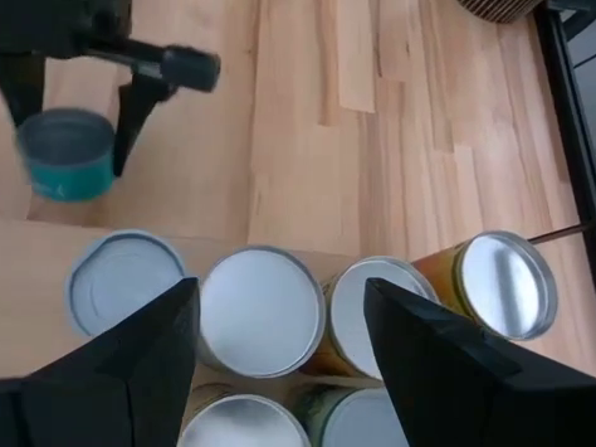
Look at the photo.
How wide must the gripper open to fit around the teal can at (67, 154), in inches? Looks like 2.2 in.
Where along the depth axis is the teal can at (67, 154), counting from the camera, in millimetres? 270 mm.
